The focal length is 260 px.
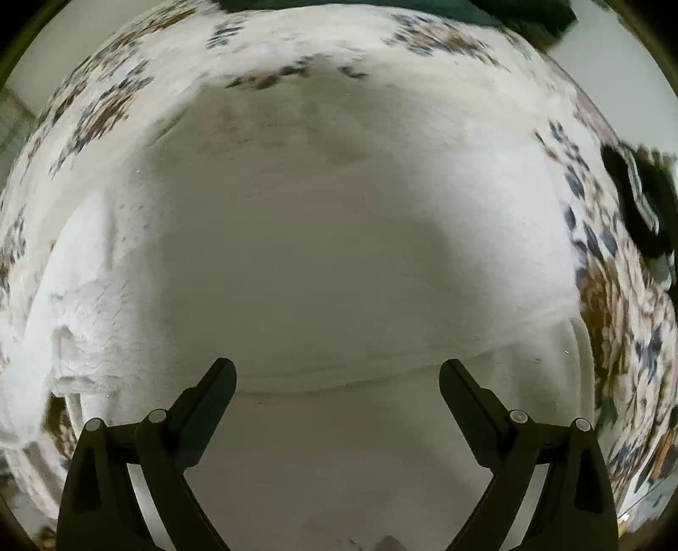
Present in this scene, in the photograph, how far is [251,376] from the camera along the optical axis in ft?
0.507

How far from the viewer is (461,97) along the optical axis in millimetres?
225

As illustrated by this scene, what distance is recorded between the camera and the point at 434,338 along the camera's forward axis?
0.505 feet

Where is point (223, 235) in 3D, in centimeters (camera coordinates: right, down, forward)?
(-8.6, -3.9, 18.1)

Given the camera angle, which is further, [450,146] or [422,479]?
[450,146]

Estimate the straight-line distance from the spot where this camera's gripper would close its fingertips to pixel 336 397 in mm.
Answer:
37

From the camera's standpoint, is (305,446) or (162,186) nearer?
(305,446)

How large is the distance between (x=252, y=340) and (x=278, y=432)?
2.47 inches

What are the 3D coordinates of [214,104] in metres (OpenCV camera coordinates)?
(-0.139, -0.208, 0.218)

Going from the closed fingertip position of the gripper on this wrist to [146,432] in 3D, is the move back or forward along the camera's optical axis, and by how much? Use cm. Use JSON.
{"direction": "back", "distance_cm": 7.5}

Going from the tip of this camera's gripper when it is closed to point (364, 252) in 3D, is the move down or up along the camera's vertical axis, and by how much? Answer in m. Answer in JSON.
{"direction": "up", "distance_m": 0.059}

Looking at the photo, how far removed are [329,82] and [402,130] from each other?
0.108 meters

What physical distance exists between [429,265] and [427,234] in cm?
2.3

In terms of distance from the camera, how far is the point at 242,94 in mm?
221

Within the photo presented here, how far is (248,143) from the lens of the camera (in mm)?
203

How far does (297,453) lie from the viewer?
0.140 meters

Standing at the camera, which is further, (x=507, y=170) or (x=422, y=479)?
(x=507, y=170)

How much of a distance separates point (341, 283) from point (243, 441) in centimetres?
12.6

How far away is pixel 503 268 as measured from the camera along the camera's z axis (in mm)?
163

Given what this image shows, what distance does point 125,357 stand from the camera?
0.158 metres

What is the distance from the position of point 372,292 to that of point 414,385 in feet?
0.212

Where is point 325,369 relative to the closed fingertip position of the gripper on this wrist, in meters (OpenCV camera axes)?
(-0.008, 0.014, 0.025)

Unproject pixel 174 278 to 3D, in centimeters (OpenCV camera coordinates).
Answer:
(-12.4, -0.6, 17.3)

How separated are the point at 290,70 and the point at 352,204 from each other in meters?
0.217

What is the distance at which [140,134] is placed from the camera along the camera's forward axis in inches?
8.28
